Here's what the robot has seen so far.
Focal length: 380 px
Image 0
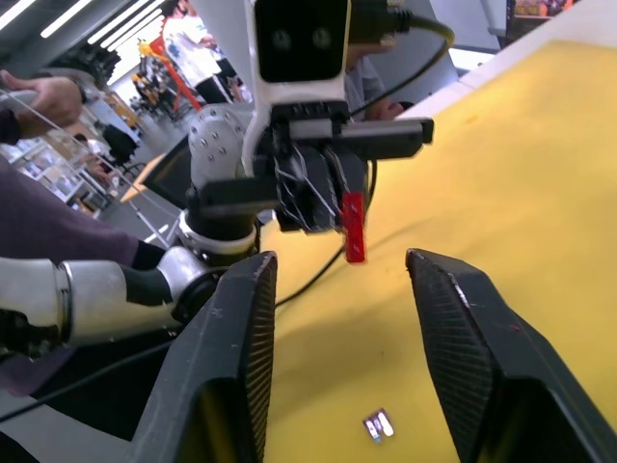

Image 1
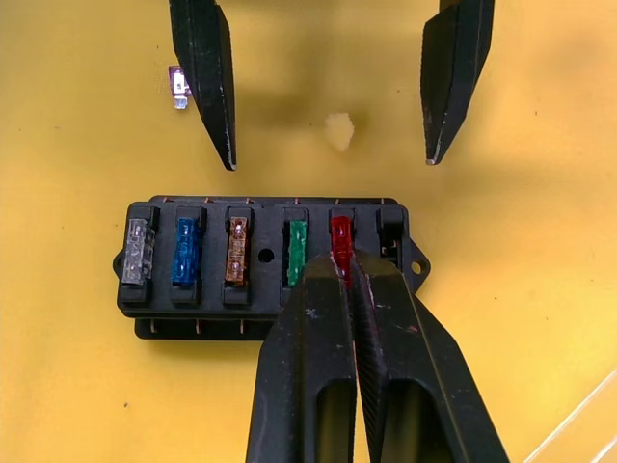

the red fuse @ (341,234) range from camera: 0.110 m
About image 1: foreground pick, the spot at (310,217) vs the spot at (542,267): the spot at (310,217)
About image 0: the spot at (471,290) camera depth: 0.071 m
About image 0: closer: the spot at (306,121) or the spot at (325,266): the spot at (306,121)
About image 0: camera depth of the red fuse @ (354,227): 0.104 m
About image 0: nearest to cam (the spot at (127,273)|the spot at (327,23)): the spot at (327,23)
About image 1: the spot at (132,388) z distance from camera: 0.136 m
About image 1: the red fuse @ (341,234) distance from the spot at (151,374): 0.089 m
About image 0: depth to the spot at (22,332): 0.263 m
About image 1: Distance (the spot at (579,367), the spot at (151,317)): 0.163 m
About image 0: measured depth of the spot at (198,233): 0.317 m
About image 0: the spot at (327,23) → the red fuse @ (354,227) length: 0.106 m
